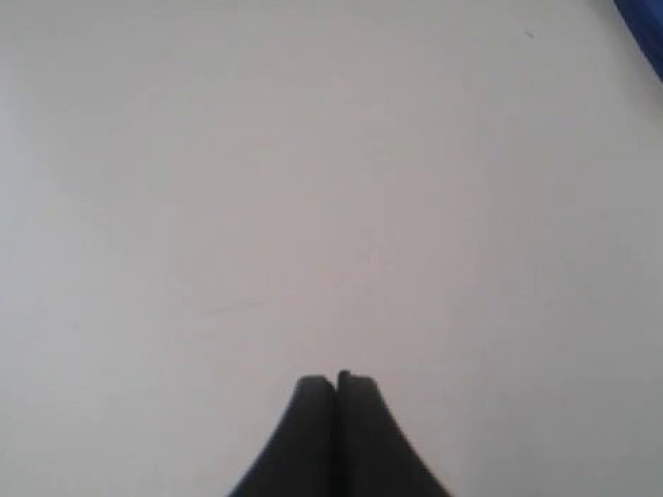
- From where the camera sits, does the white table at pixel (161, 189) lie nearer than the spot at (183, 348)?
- No.
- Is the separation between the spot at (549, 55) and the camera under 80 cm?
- Yes.
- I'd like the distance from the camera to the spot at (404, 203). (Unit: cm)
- Around 30.6 cm.
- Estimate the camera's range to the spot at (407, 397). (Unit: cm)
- Around 24.0 cm.
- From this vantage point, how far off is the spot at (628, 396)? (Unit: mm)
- Around 233 mm.
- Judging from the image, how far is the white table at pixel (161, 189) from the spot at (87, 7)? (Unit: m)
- Around 0.214 m.
